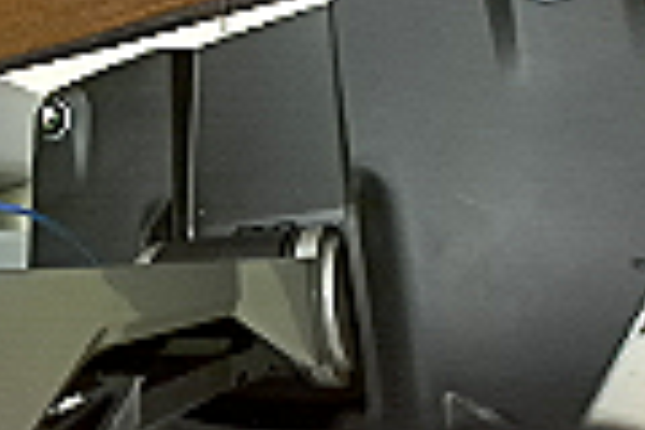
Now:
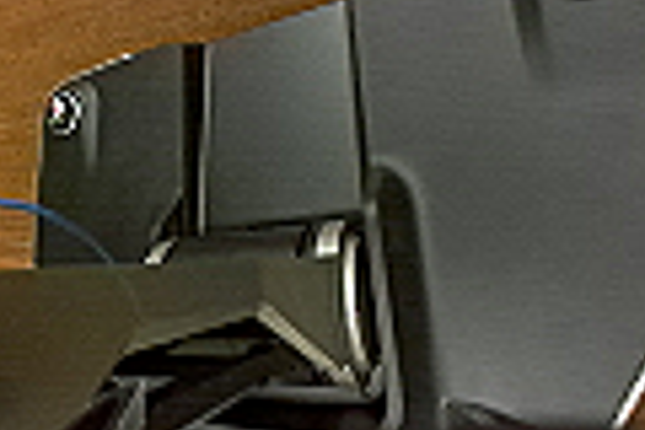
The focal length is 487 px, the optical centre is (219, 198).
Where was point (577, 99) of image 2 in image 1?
[548, 101]
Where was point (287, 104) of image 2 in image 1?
[272, 108]
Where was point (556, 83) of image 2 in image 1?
[528, 86]
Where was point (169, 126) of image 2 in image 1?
[157, 130]
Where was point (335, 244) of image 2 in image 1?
[314, 245]
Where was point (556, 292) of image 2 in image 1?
[530, 288]
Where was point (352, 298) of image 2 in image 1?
[330, 297]
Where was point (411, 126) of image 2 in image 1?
[390, 129]
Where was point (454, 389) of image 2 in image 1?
[433, 383]
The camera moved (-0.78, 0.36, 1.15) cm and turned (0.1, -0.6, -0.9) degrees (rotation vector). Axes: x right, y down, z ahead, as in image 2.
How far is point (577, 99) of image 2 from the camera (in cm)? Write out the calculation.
Match in image 1: (548, 101)
Lens distortion: small
Without the rotation = (548, 101) rotated by (-0.1, 0.6, 0.9) degrees = (557, 106)
Shift in x = 557 − 577 = -20 px
Pixels from centre = 557 − 219 = 338 px
Depth = (focal length × move right − pixels from centre × move ahead) / shift = (487 × (-0.78) − 338 × 1.15) / (-20) = (-379.86 − 388.7) / (-20) = -768.56 / (-20) = 38.4 cm
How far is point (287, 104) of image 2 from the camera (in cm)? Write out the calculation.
Match in image 1: (272, 108)
Lens distortion: small
Without the rotation = (272, 108) rotated by (-0.1, 0.6, 0.9) degrees = (279, 110)
Shift in x = 279 − 287 = -8 px, too small to triangulate
Estimated depth ≈ 54.2 cm
